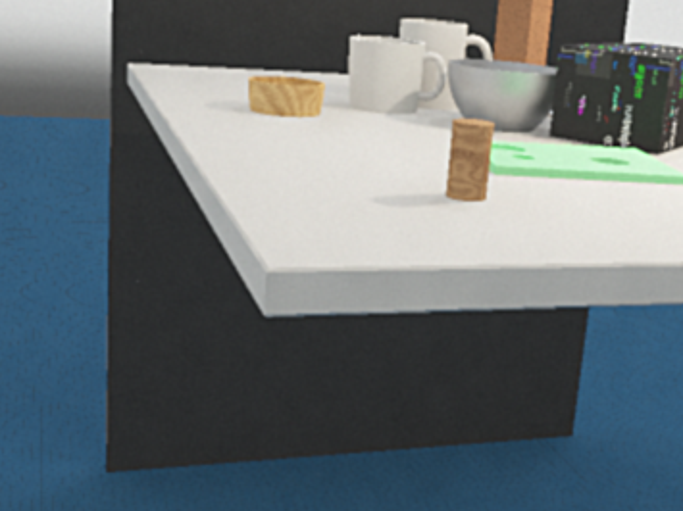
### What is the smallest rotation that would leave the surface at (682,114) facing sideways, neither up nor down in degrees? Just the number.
0

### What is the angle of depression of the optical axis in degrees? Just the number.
16

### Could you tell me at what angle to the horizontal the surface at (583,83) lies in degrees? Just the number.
90

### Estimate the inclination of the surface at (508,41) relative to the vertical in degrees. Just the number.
0

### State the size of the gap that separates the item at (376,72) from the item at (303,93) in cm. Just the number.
6

